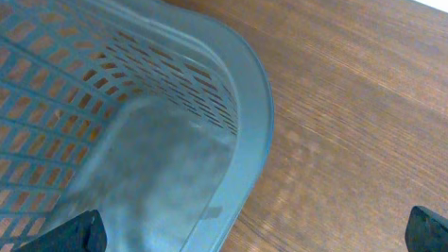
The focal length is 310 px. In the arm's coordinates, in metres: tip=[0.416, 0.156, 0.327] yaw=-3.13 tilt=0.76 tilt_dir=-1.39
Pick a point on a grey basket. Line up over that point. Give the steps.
Grey basket: pixel (73, 46)
Going straight down, the gripper lands at: (296, 211)
Gap right in the image ≈ -0.242 m
Gap up in the image ≈ 0.179 m
Image right, in the arm's axes = (cos(yaw), sin(yaw)) = (cos(-3.13), sin(-3.13)) = (-1.000, -0.012)
Image up, in the arm's axes = (-sin(yaw), cos(yaw)) = (0.012, -1.000)
Move = gap right × image right + gap up × image up = -0.242 × (-1.000, -0.012) + 0.179 × (0.012, -1.000) = (0.244, -0.176) m
New position = tip + move = (0.416, 0.156) + (0.244, -0.176) = (0.660, -0.020) m
Length of the move = √(0.244² + (-0.176)²) = 0.301 m
Already lined up (within 0.02 m)? 0.301 ≥ 0.02, so no
